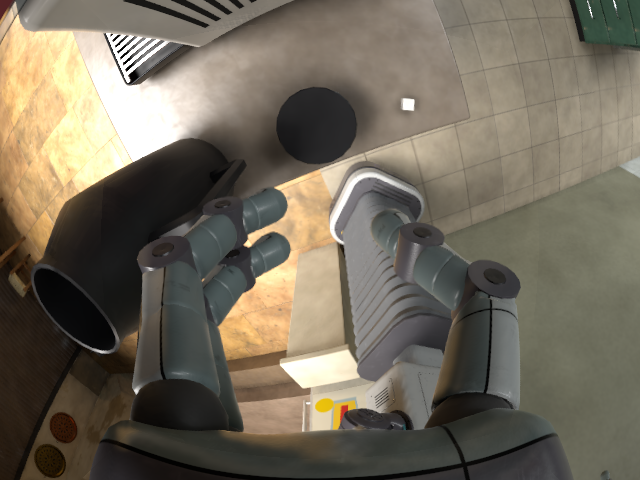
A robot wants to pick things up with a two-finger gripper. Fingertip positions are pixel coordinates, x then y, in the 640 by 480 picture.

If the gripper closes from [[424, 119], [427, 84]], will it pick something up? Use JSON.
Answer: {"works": false, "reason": "misses"}

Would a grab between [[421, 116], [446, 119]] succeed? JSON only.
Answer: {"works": false, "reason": "misses"}

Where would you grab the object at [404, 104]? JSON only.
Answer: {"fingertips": [[392, 103], [420, 105]]}

